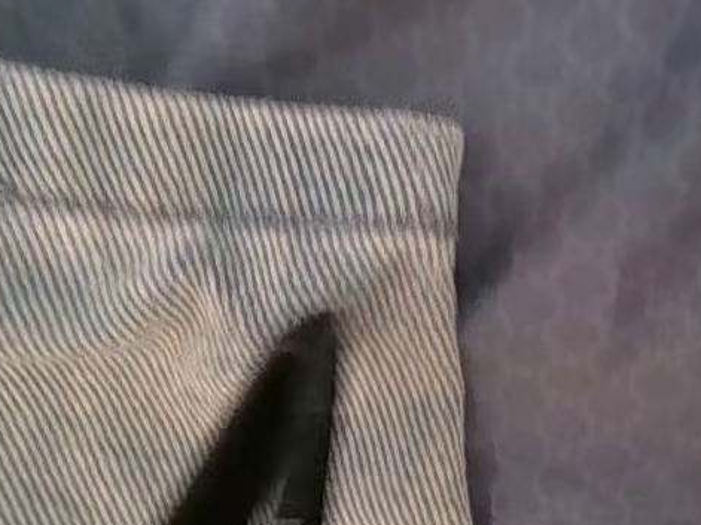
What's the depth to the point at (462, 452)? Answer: Approx. 14.3 centimeters
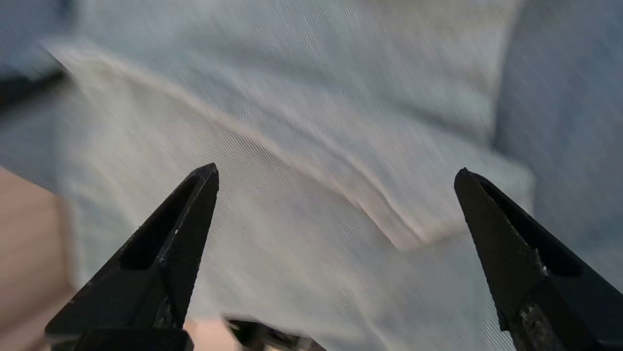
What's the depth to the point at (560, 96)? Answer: Approx. 16.6 centimeters
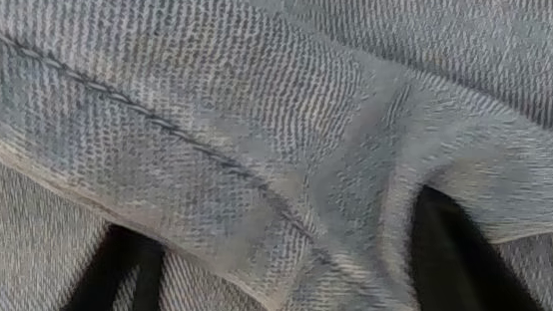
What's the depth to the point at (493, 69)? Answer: Approx. 11.4 centimeters
